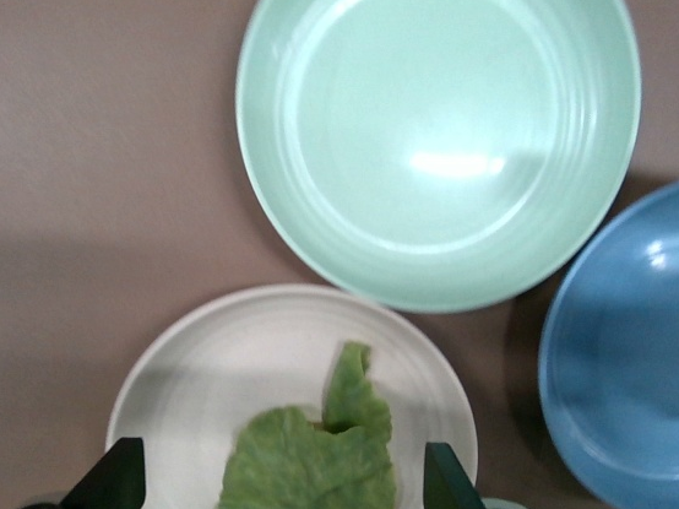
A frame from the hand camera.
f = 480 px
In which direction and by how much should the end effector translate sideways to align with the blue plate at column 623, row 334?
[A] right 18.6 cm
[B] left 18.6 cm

[A]

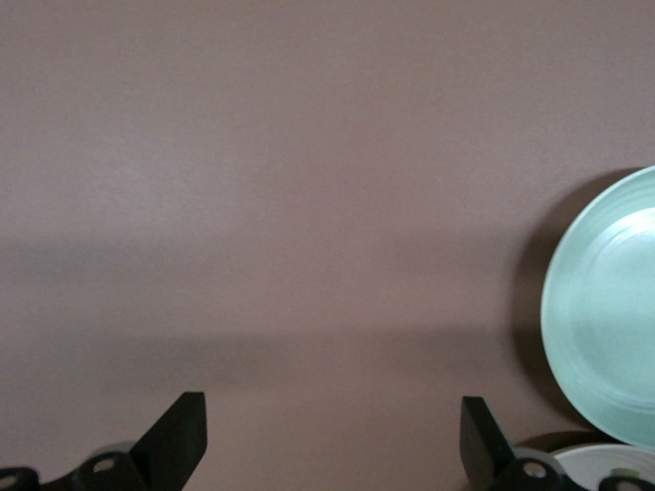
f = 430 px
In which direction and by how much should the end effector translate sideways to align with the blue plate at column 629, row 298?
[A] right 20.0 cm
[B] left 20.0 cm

[A]

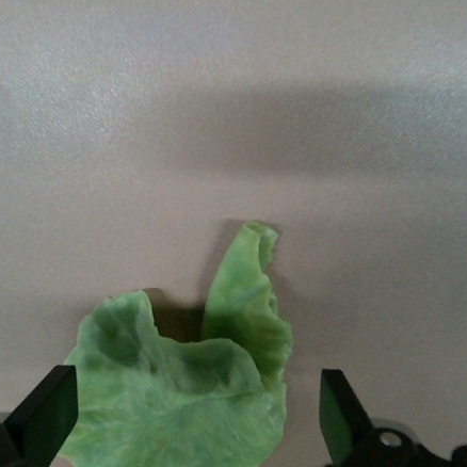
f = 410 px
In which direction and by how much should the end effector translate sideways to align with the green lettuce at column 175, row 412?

Left 1.3 cm.

